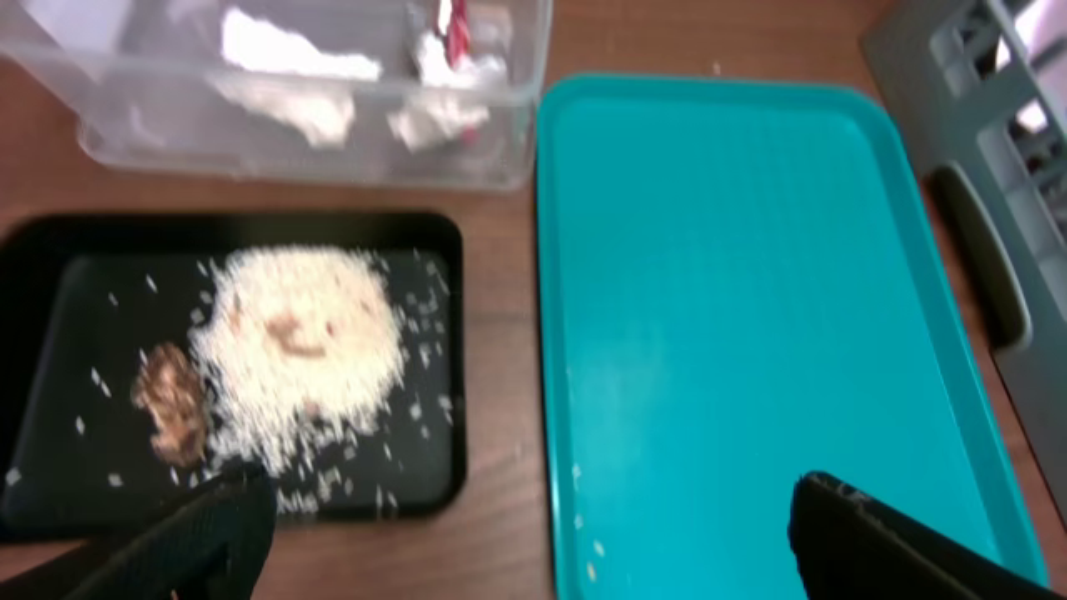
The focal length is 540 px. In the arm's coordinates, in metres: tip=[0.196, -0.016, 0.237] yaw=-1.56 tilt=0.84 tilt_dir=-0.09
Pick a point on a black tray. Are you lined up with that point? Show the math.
Black tray: at (79, 259)
Where the gripper would land, going straight down: (485, 508)
Error right in the image ≈ -0.270 m
Error up in the image ≈ 0.146 m
Image right, in the arm's axes = (cos(yaw), sin(yaw)) = (cos(-1.56), sin(-1.56)) = (0.011, -1.000)
Image up, in the arm's axes = (-sin(yaw), cos(yaw)) = (1.000, 0.011)
Move = error right × image right + error up × image up = -0.270 × (0.011, -1.000) + 0.146 × (1.000, 0.011) = (0.143, 0.272) m
Goal = tip + move = (0.196, -0.016) + (0.143, 0.272) = (0.339, 0.256) m
Length of the move = √(0.143² + 0.272²) = 0.307 m
Lined up (within 0.02 m)? 0.307 ≥ 0.02, so no
